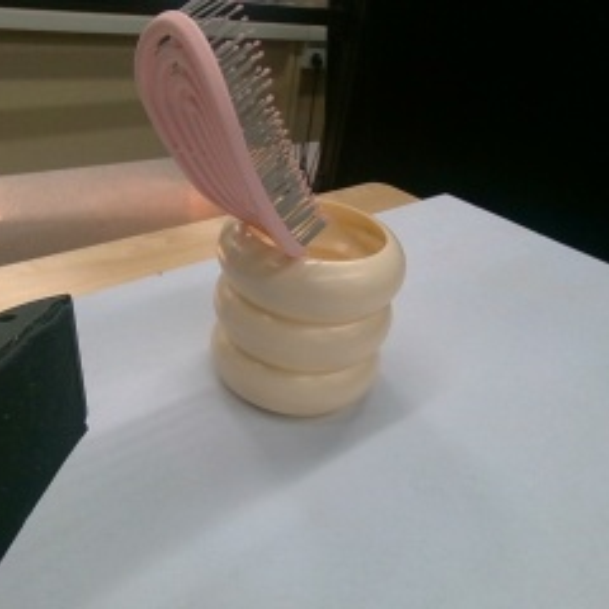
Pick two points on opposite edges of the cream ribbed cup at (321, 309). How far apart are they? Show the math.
True span ≈ 9.5 cm
Edge pixels: (217, 302), (389, 314)
Apparent span = √((389 - 217)² + (314 - 302)²) = 172 px
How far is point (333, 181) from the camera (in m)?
1.622
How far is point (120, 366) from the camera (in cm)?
33.4
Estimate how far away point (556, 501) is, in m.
0.290
